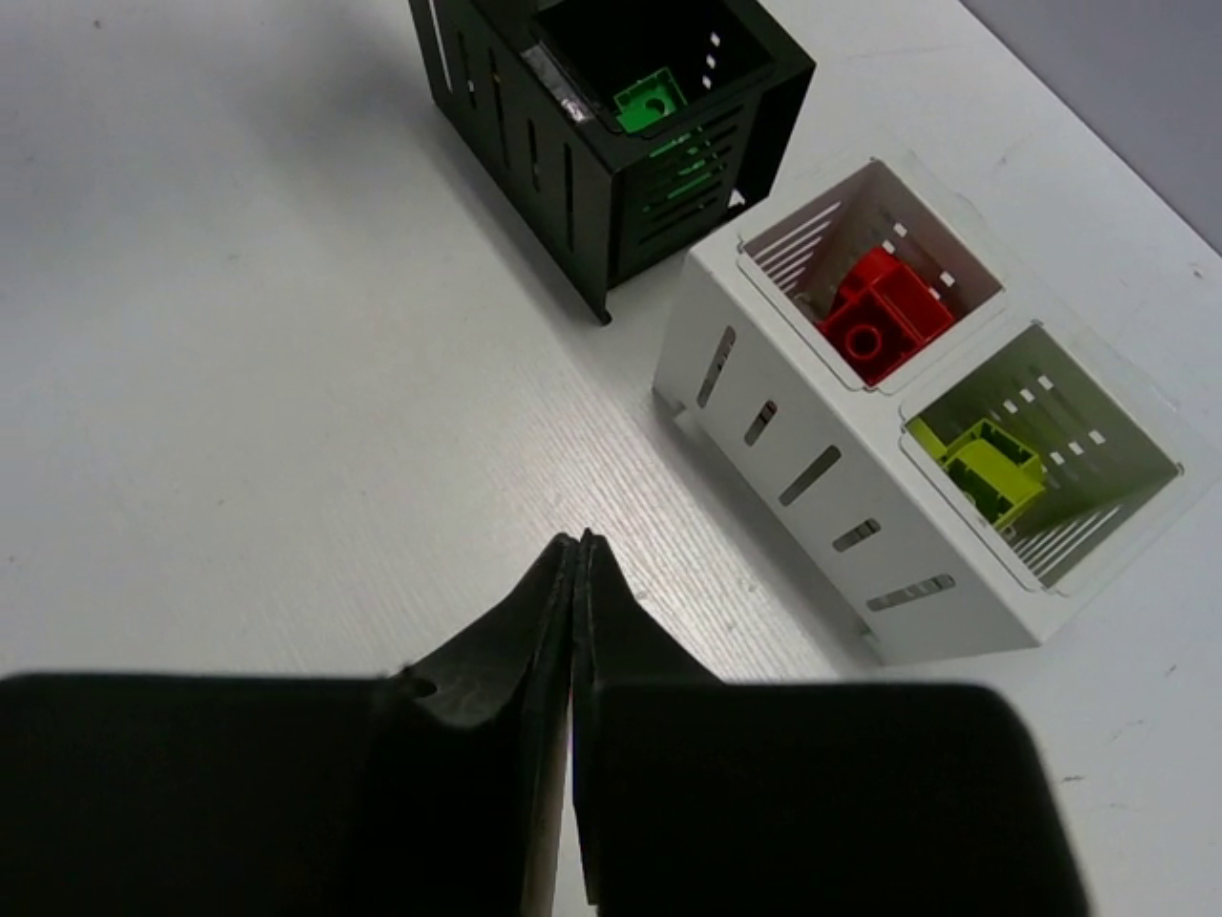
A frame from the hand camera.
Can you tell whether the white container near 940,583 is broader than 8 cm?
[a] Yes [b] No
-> [a]
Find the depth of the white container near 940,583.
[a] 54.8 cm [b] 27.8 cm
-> [b]
